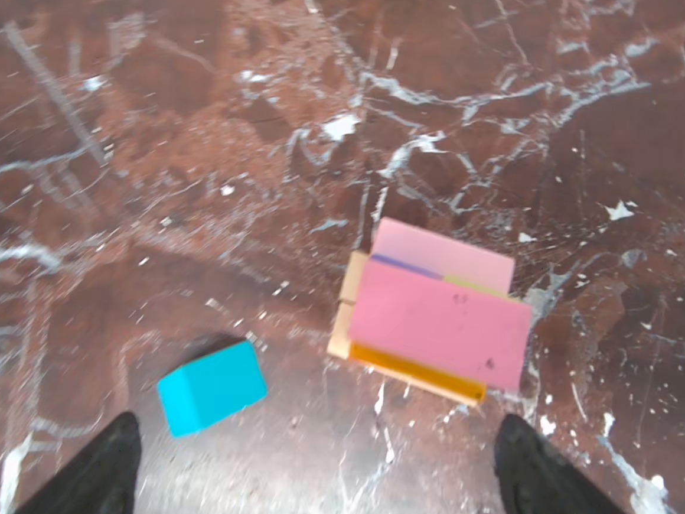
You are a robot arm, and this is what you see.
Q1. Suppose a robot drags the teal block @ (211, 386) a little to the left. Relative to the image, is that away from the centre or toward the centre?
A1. away from the centre

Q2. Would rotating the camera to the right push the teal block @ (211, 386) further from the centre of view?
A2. yes

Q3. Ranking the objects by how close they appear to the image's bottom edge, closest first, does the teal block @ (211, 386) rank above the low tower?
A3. yes

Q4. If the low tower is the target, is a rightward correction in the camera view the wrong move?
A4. no

